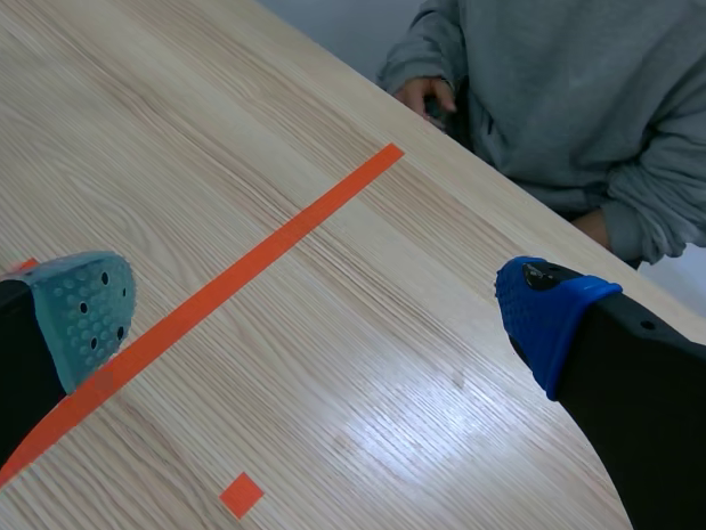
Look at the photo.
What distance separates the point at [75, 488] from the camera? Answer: Roughly 26.2 centimeters
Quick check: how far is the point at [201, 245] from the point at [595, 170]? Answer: Roughly 56.3 centimeters
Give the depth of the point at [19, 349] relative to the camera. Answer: Roughly 8.0 centimeters
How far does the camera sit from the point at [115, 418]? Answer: Roughly 28.5 centimeters
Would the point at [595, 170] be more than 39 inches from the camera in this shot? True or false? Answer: False
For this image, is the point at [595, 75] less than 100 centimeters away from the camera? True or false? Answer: True
